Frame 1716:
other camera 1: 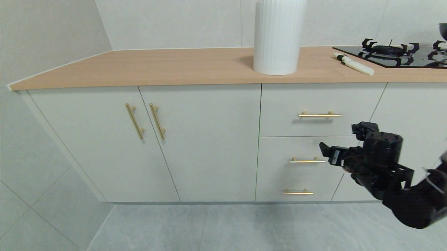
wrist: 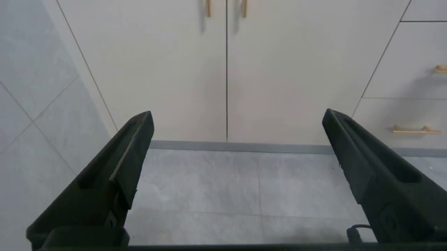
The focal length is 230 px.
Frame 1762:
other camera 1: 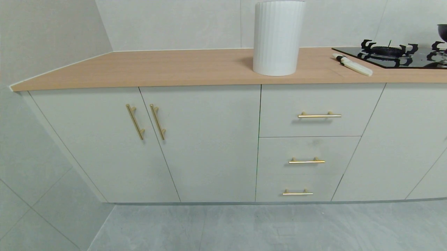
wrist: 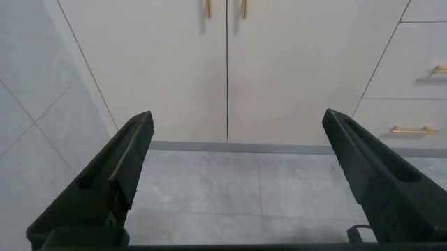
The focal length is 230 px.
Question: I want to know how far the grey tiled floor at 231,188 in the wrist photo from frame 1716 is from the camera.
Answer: 33.1 inches

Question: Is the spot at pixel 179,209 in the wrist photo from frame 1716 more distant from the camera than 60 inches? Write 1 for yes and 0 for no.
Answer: 0

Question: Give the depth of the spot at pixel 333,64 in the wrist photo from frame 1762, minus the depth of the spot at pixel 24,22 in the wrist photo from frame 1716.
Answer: 5.0 inches

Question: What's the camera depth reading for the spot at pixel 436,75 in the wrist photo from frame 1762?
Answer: 24.5 inches

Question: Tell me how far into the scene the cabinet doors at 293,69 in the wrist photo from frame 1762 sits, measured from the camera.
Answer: 24.8 inches

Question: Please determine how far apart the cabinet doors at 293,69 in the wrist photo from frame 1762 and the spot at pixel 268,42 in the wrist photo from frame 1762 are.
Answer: 4.5 inches

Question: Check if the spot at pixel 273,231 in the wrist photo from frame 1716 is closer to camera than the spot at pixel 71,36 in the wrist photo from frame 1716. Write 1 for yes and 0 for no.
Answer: 0

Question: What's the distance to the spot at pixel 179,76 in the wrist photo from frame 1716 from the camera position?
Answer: 26.0 inches

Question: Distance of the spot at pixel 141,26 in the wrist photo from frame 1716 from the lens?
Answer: 22.1 inches

